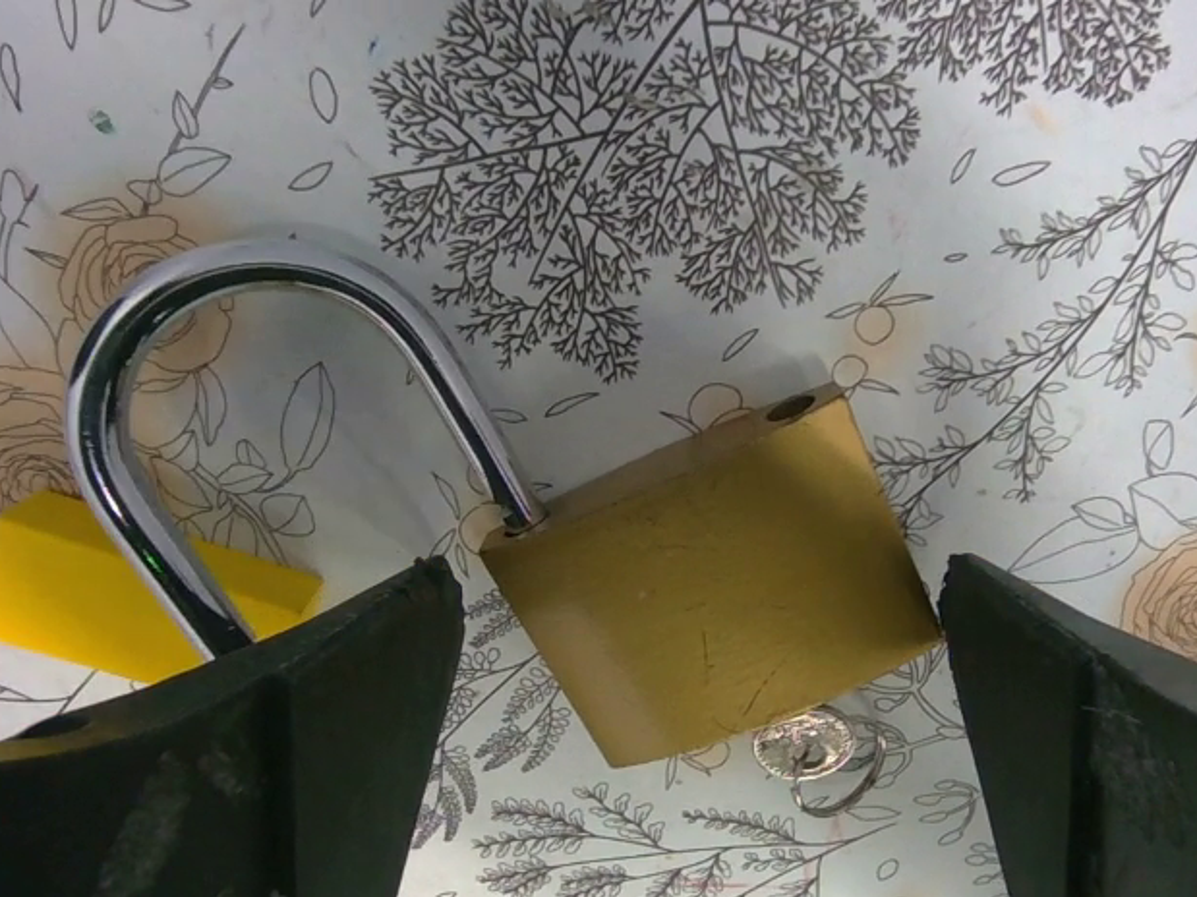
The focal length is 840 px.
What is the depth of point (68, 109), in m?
0.125
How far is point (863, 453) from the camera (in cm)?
13.5
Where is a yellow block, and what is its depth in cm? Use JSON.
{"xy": [128, 592], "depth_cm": 14.0}
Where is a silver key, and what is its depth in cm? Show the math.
Pixel: (815, 747)
Edges: (760, 763), (854, 732)
Apparent span = √((854 − 760)² + (763 − 732)²) = 99 px
Real span ≈ 2.0 cm
Depth = focal length × real span ÷ apparent span = 840 × 2.0 ÷ 99 = 17.0 cm
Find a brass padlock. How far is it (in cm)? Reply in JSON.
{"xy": [708, 569], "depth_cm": 13.8}
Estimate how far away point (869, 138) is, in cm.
13.1
